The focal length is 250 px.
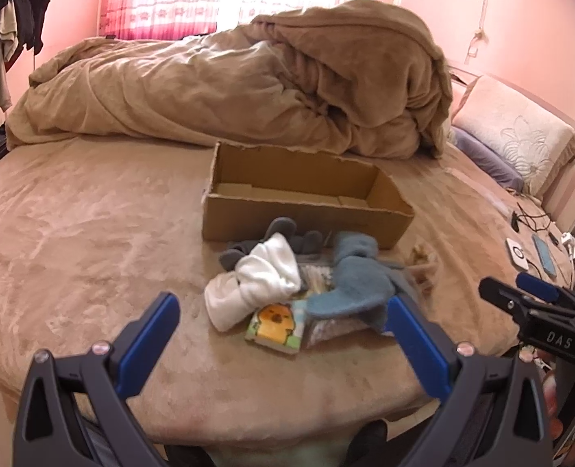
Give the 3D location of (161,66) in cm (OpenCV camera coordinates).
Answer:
(-26.2, -34.6, 38.6)

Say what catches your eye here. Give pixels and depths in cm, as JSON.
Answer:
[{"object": "white sock", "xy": [257, 285], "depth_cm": 19.3}, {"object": "picture card", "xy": [275, 323], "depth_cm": 20.4}, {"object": "cardboard box", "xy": [304, 211], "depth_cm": 25.4}, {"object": "bed", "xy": [80, 215], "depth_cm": 25.5}]

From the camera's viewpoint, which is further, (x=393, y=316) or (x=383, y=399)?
(x=383, y=399)

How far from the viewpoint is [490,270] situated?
348 mm

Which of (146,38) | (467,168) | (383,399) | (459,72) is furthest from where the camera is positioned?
(146,38)

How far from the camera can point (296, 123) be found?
1.532 ft

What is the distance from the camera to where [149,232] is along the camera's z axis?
0.859ft

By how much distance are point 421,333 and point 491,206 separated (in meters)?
0.74

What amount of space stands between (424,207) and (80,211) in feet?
1.96

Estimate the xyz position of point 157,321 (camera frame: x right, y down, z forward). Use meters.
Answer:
(-0.052, 0.036, 0.087)

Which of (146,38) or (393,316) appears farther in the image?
(146,38)

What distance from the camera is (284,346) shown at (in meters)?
0.20

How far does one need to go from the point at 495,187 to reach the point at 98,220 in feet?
3.81

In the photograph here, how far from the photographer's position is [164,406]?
153 millimetres

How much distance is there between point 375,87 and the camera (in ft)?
1.27

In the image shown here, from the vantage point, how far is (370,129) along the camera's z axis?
53.2 cm

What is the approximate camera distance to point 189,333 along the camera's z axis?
0.653ft

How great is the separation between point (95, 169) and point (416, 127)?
77.4 centimetres
